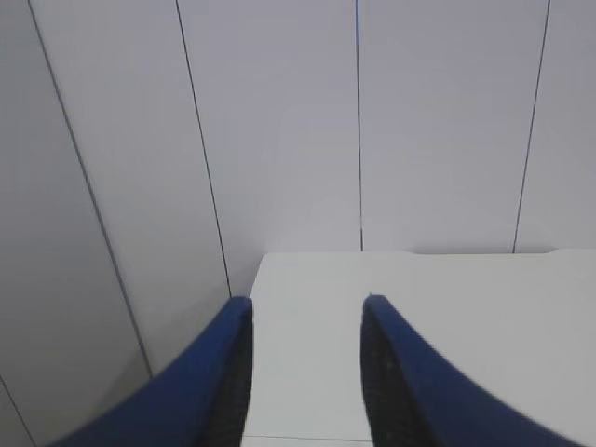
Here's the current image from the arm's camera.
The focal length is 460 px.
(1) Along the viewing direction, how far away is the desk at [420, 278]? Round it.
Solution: 118 cm
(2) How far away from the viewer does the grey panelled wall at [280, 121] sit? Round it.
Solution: 115 cm
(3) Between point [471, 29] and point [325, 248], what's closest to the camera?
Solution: point [471, 29]
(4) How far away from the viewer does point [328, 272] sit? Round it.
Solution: 124 cm
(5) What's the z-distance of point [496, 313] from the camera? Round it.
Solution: 104 cm
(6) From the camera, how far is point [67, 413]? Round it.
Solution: 126 cm
